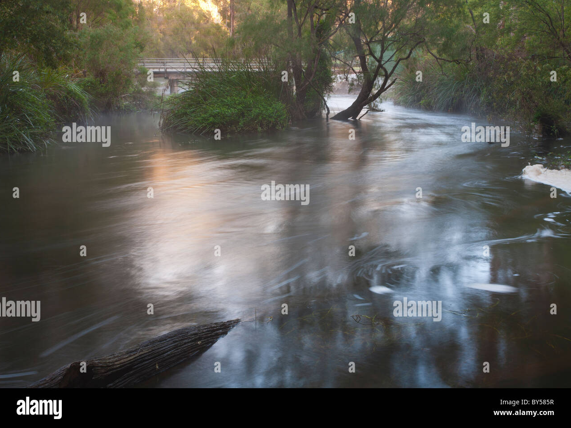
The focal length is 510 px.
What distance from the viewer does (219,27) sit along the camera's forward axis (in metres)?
69.2

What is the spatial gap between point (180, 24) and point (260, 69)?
59.7 meters

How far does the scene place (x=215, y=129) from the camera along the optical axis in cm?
1833

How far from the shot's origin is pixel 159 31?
253ft

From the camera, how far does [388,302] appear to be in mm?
4711

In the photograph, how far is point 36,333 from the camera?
4.21m

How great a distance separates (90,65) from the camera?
25511 millimetres

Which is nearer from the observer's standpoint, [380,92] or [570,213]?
[570,213]

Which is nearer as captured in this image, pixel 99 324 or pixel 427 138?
pixel 99 324

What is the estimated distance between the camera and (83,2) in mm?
31448

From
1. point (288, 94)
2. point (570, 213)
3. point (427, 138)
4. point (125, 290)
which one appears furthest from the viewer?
point (288, 94)

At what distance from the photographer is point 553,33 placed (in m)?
12.1

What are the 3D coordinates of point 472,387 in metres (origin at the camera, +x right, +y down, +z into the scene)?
(1.28, 1.18, 3.46)

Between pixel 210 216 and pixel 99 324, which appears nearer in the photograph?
pixel 99 324

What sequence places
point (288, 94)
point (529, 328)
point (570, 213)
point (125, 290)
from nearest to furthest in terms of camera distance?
point (529, 328) → point (125, 290) → point (570, 213) → point (288, 94)

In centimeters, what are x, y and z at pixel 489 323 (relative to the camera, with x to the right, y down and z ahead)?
(173, 93, 428)

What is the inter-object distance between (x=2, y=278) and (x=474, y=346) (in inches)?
185

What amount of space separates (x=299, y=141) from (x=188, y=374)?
13760 mm

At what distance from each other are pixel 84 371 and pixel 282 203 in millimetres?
5609

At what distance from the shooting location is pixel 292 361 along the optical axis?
3.76 m

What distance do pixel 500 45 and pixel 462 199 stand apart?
869cm

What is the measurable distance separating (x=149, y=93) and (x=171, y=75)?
18.1 metres

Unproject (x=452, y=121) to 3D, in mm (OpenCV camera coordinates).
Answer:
(7219, -3966, 21816)
